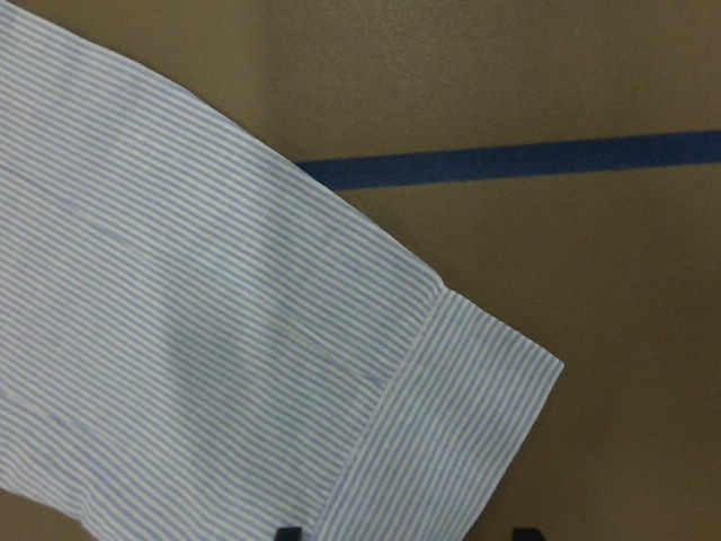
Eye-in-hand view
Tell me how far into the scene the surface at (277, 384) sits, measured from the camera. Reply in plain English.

The camera is 16.4 centimetres from the surface at (277, 384).

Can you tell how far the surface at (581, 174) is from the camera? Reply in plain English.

The surface at (581, 174) sits about 16.0 centimetres away.

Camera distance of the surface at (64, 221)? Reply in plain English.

I'd estimate 17.3 centimetres.

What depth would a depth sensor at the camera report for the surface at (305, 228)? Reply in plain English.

It's roughly 16.4 centimetres from the lens.

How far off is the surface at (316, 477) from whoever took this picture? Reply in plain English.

It's roughly 16.1 centimetres from the lens.

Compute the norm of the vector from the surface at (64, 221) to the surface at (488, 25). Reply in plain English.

Roughly 15.1 centimetres in a straight line.

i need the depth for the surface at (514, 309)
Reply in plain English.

Approximately 16.2 centimetres.

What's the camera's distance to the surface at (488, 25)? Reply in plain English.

It's about 16.3 centimetres away.

